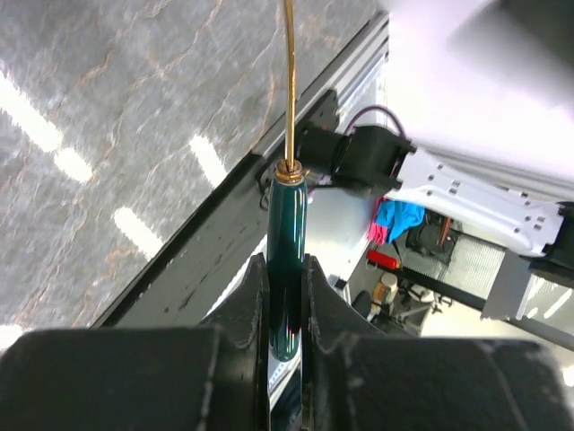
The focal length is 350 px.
The surface at (307,150) and the surface at (189,147) sit about 7.0 inches from each other.
The distance from the camera to the surface at (70,288) is 11.2 inches.
In the comparison between the surface at (481,70) and the surface at (189,147), the closer to the camera is the surface at (189,147).
The estimated depth of the surface at (228,33) from the camera is 13.0 inches.
The actual distance between the surface at (254,174) and the surface at (228,33) is close to 6.4 inches.
